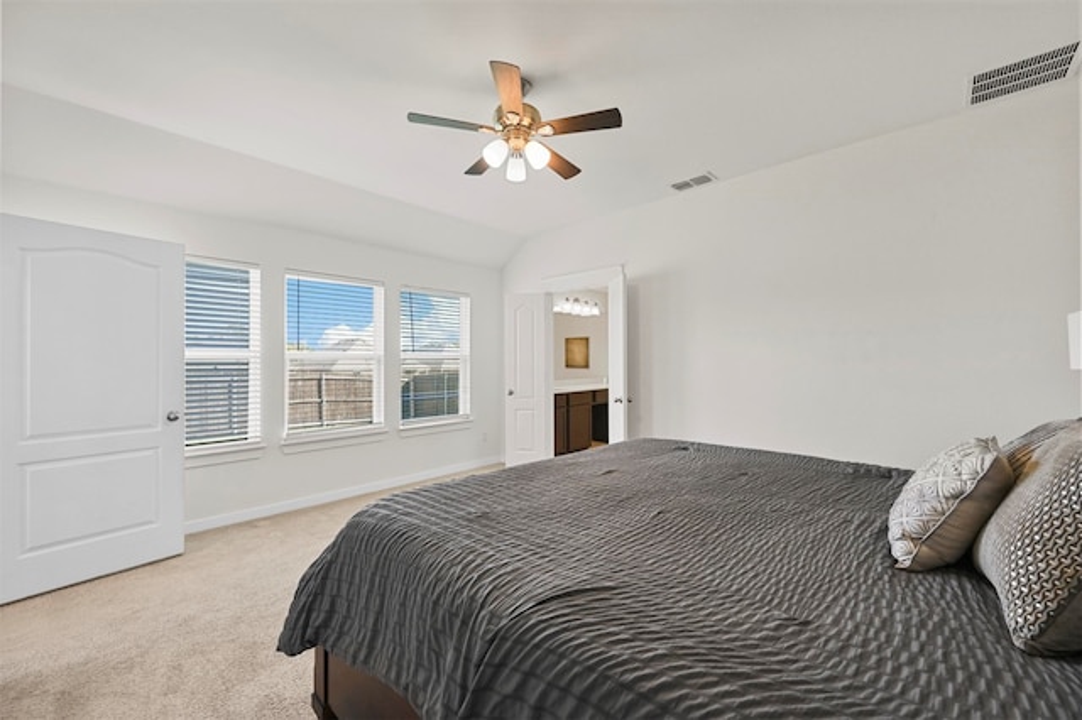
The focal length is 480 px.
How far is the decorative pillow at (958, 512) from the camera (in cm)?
112.9
